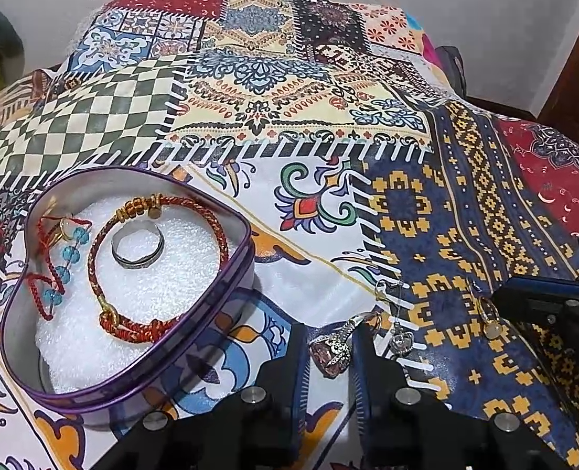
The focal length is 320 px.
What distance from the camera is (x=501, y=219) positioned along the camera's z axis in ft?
0.62

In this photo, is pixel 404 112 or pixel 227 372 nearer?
pixel 227 372

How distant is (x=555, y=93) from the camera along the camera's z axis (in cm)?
136.8

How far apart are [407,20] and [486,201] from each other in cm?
65.2

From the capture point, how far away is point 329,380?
0.11 meters

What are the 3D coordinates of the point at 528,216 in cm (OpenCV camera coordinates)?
(17.3, -1.6, 18.8)

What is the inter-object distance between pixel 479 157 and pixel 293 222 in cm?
15.2

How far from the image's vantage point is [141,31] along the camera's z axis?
1.415 ft

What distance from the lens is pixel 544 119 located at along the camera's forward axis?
151.0cm

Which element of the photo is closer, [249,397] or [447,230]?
[249,397]

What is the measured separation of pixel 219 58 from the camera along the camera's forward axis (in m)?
0.24

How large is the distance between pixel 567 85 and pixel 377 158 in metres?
2.12

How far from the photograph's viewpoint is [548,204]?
0.616 feet

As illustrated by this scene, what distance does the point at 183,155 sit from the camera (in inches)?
6.89

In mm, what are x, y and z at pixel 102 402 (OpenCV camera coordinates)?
(-61, 50, 78)

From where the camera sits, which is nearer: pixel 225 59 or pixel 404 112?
pixel 404 112

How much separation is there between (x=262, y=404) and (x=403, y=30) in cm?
76.6

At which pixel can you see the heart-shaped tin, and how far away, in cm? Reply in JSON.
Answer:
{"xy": [148, 291], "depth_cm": 10.4}

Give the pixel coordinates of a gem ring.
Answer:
(331,354)
